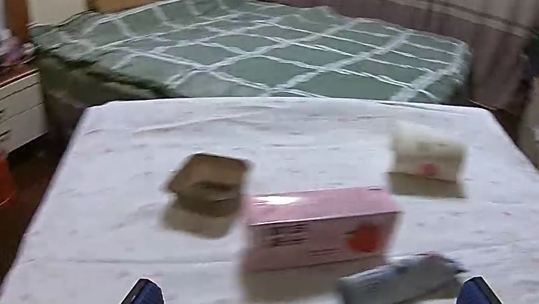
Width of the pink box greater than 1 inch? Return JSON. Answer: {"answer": true}
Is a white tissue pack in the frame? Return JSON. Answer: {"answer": true}
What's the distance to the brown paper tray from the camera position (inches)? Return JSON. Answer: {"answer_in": 14.6}
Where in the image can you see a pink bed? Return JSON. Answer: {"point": null}
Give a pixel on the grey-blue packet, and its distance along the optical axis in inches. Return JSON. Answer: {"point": [394, 287], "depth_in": 10.6}
